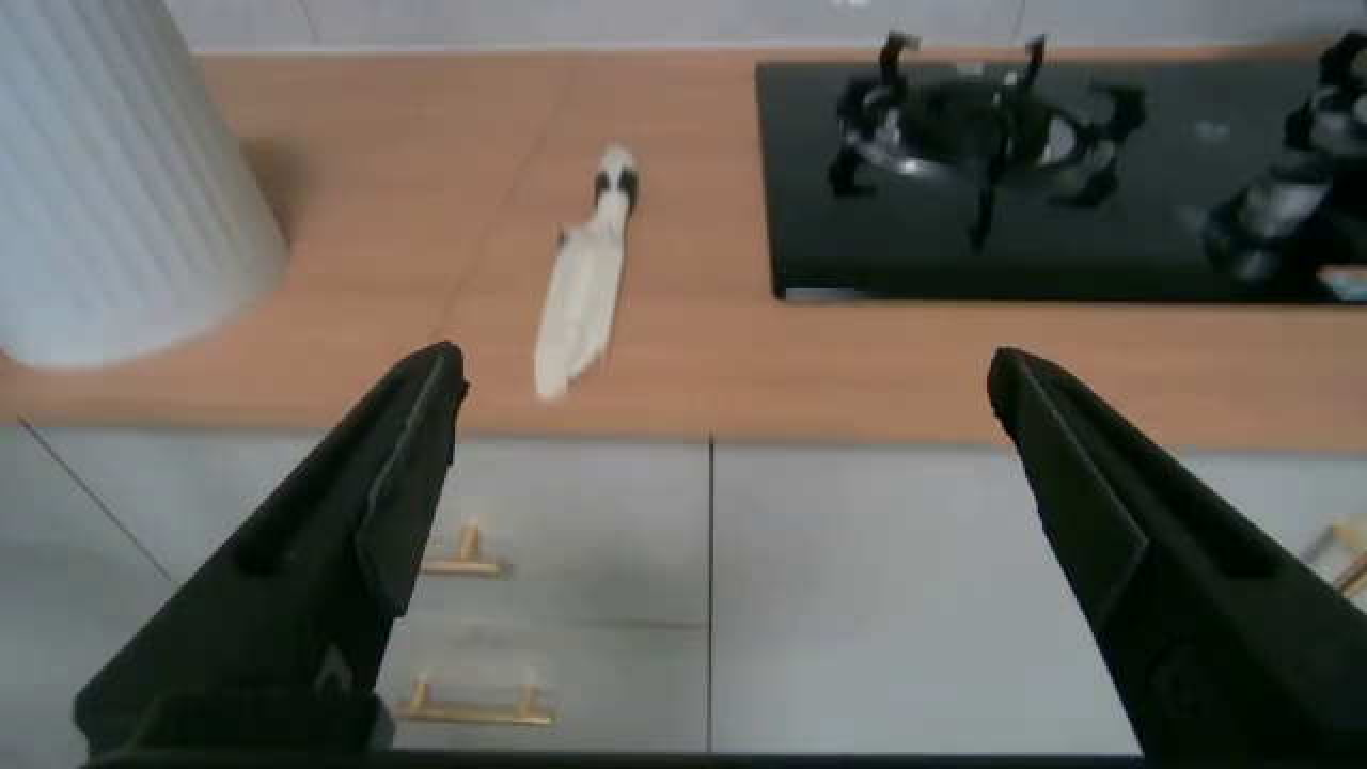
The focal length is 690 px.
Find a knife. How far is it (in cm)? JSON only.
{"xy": [582, 300], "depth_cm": 41.5}
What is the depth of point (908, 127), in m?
0.583
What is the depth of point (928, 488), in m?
0.405
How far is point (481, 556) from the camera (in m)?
0.487
